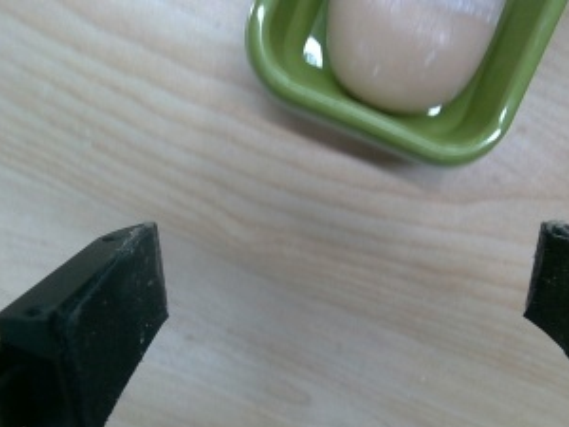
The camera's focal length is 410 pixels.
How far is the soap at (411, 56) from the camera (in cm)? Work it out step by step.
True size ≈ 5.1 cm
Edges: (329, 56), (482, 56)
Size in pixels = 482 − 329 = 153 px
Distance = focal length × true size ÷ size in pixels = 410 × 5.1 ÷ 153 = 13.7 cm
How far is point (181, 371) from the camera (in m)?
0.19
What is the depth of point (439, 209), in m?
0.18
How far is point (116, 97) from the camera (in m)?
0.16
